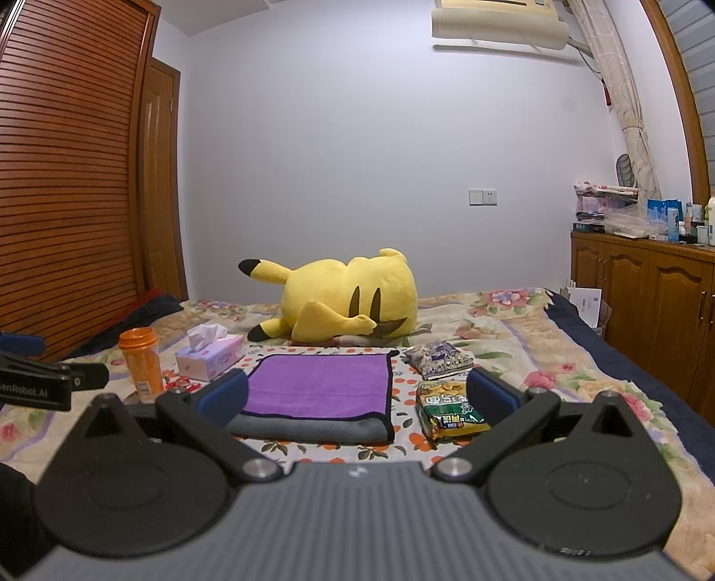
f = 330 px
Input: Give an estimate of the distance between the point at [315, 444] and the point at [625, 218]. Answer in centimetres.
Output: approximately 173.3 centimetres
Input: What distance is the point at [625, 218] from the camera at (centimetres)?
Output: approximately 124.4 centimetres
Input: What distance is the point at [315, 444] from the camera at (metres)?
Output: approximately 0.435 metres
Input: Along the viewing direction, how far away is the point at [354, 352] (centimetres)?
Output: approximately 79.5 centimetres
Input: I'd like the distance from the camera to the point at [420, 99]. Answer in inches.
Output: approximately 68.6 inches
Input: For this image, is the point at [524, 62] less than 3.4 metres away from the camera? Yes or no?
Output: yes
